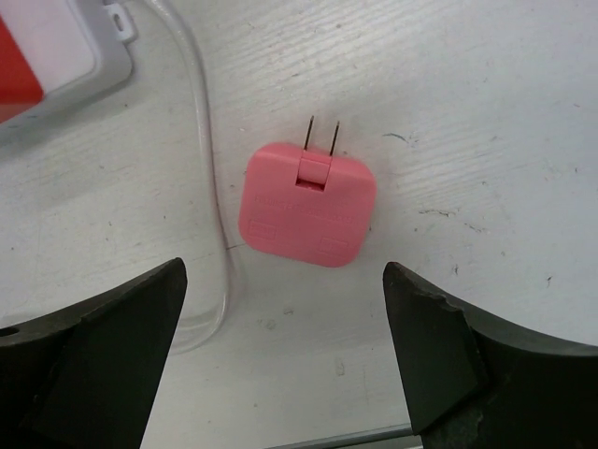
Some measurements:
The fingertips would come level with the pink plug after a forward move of 1.7 inches.
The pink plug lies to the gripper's right.
